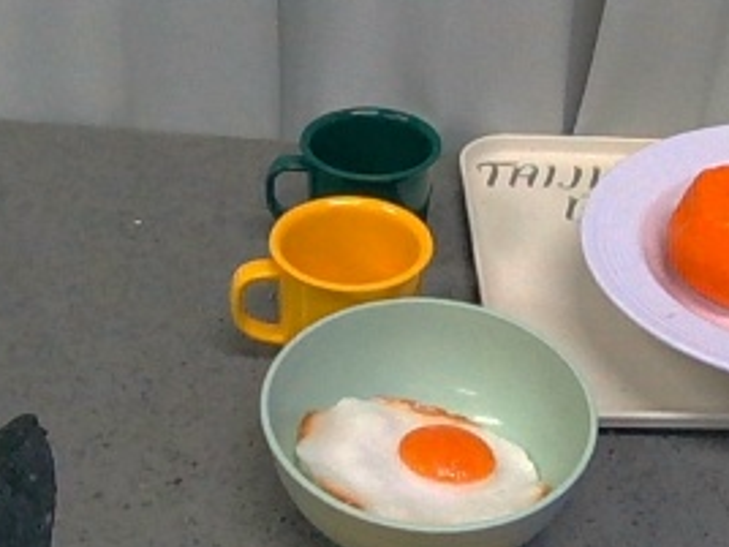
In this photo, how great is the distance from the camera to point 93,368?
0.528 meters

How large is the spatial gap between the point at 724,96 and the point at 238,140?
0.320 meters

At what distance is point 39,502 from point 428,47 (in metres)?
0.610

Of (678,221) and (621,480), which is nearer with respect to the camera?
(621,480)

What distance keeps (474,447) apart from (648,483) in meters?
0.086

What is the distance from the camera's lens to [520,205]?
26.12 inches

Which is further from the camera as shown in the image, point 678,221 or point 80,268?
point 80,268

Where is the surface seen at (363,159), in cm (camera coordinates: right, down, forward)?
(0.0, -6.5, 62.2)

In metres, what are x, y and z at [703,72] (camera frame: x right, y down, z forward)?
(0.214, -0.127, 0.678)

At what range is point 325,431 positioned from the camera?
0.459 metres

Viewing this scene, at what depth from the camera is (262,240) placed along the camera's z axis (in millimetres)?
627

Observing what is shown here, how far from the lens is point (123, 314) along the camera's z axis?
56.6 cm

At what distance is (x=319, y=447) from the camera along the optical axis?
1.470ft

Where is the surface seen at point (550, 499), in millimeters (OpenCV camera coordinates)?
(67, 81, 391)

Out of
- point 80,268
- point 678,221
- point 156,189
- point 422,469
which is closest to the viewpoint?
point 422,469

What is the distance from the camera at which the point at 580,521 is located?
0.459 metres

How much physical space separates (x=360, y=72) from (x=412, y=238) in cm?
20.8

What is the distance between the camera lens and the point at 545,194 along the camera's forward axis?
2.218 ft

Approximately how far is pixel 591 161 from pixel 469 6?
13.0cm

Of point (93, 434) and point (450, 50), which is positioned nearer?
point (93, 434)

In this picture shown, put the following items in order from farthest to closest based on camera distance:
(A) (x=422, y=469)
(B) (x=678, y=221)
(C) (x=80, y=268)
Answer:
(C) (x=80, y=268) > (B) (x=678, y=221) > (A) (x=422, y=469)

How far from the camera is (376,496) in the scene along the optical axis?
1.397 feet

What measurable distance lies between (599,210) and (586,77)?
0.163m
